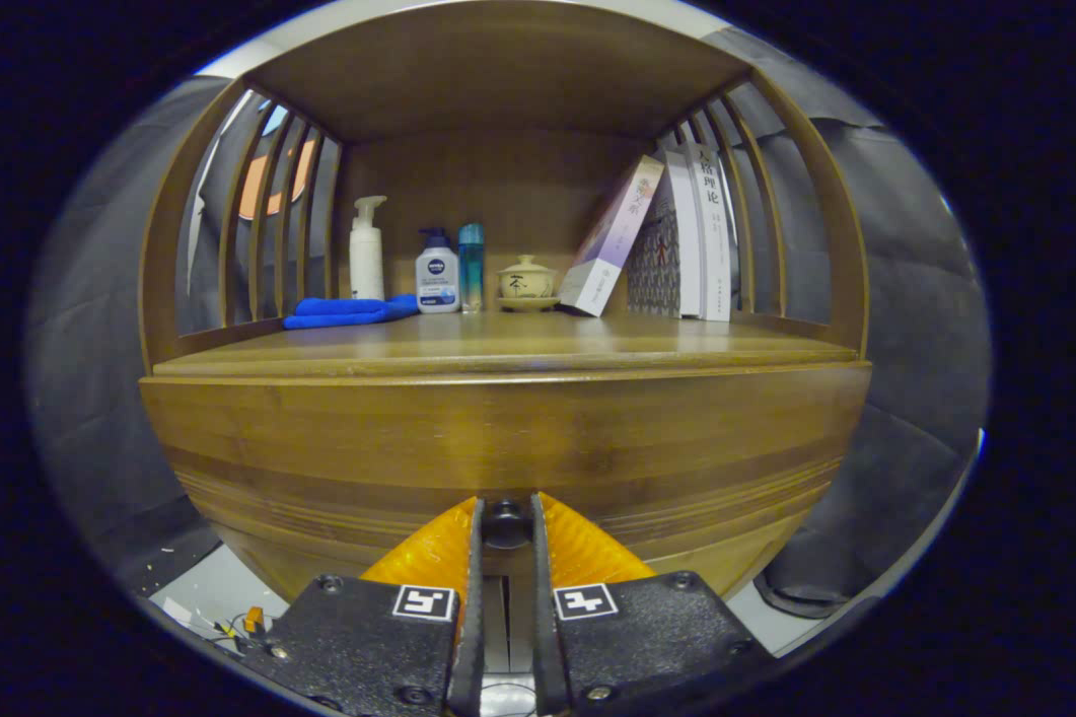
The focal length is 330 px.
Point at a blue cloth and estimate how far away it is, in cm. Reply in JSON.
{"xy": [320, 312], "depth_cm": 34.2}
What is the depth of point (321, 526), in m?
0.164
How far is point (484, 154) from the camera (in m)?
0.414
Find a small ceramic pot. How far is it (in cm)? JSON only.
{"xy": [527, 277], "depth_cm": 39.9}
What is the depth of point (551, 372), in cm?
14.8
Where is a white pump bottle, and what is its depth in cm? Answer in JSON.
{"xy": [365, 236], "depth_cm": 38.2}
